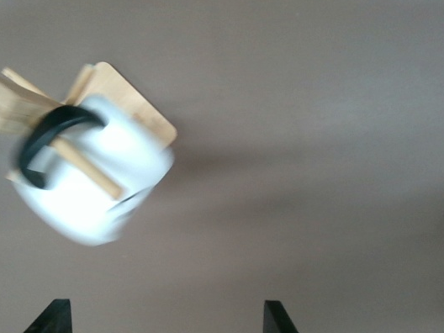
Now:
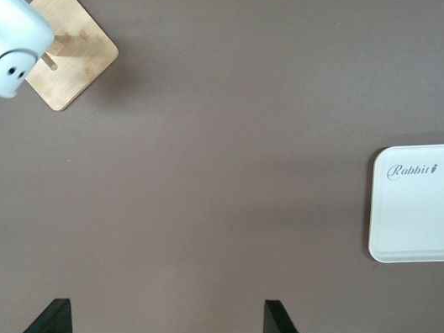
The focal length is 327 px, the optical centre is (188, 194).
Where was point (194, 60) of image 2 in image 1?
[260, 135]
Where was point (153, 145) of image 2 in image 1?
[221, 229]
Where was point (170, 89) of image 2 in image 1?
[236, 168]
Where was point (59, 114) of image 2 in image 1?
hidden
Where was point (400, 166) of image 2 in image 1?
out of view
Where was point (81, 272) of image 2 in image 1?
out of view
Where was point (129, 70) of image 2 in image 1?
[189, 151]
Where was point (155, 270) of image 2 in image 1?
out of view
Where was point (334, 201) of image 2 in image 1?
[417, 268]
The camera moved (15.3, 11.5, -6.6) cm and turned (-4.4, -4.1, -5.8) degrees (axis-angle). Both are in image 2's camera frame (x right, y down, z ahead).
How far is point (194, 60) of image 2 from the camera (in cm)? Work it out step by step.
In image 1: (260, 135)
Lens distortion: small
Without the rotation = (260, 135) rotated by (4.4, 4.1, 5.8) degrees = (293, 116)
Shift in x = 293 - 194 = 99 px
Pixels from centre = 293 - 188 = 105 px
Depth = (focal length × move right - pixels from centre × move ahead) / shift = (327 × 15.3 - 105 × (-6.6)) / 99 = (5003.1 - (-693)) / 99 = 5696.1 / 99 = 57.5 cm
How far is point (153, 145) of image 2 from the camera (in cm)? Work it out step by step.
In image 1: (221, 229)
Lens distortion: small
Without the rotation = (221, 229) rotated by (4.4, 4.1, 5.8) degrees = (242, 208)
Shift in x = 242 - 153 = 89 px
Pixels from centre = 242 - 188 = 54 px
Depth = (focal length × move right - pixels from centre × move ahead) / shift = (327 × 15.3 - 54 × (-6.6)) / 89 = (5003.1 - (-356.4)) / 89 = 5359.5 / 89 = 60.2 cm
